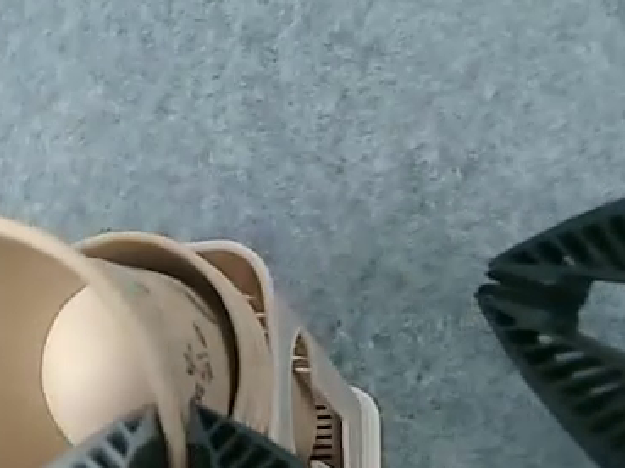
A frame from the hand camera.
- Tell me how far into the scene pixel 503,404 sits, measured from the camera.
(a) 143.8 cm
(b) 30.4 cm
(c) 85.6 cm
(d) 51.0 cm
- (b) 30.4 cm
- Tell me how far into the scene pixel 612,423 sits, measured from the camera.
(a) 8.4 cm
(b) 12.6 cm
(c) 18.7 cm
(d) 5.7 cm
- (b) 12.6 cm
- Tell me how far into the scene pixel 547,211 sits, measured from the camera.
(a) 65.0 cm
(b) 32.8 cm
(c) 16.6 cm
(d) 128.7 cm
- (b) 32.8 cm
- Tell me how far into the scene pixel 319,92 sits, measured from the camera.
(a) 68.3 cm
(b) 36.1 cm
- (b) 36.1 cm
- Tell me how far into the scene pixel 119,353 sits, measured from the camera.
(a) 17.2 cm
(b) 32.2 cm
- (a) 17.2 cm
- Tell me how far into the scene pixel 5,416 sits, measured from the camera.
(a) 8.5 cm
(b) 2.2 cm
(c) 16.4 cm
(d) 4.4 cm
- (c) 16.4 cm
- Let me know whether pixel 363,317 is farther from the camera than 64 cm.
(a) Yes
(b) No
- (b) No
